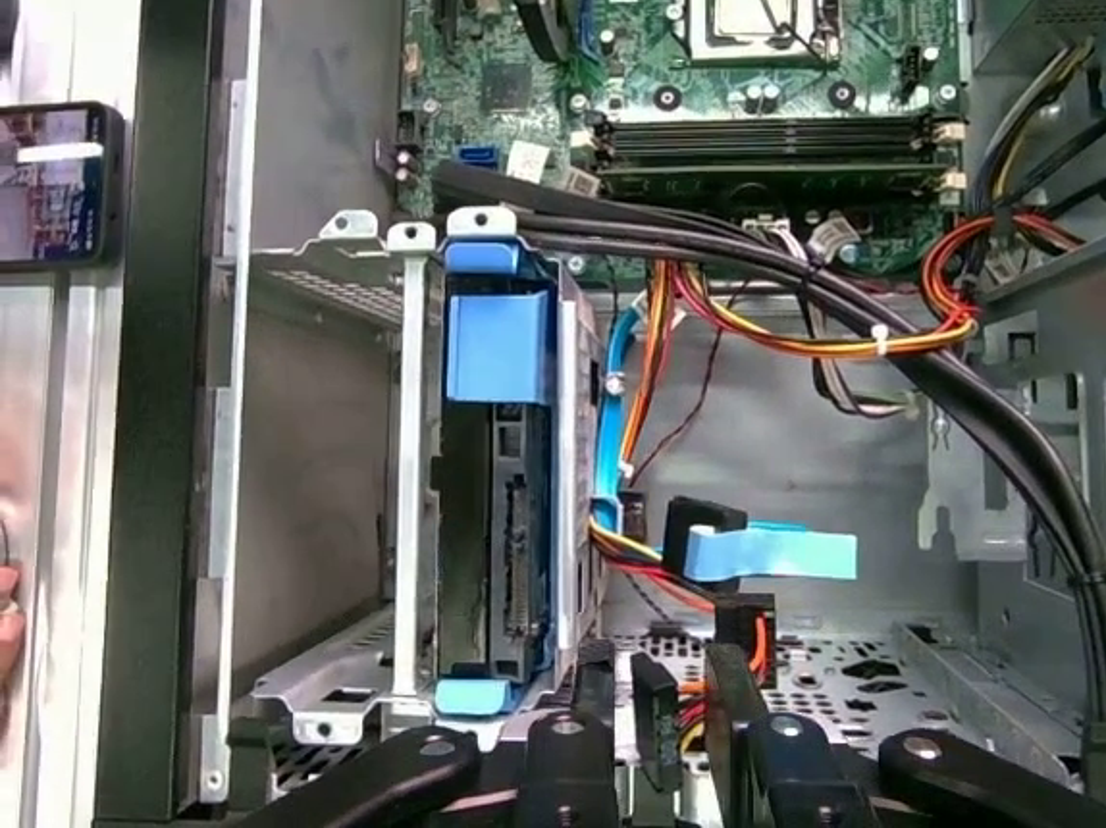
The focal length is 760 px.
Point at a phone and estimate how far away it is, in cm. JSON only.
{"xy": [62, 149], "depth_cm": 35.6}
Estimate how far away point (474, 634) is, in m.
0.182
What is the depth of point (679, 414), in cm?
33.5
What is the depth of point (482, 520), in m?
0.186
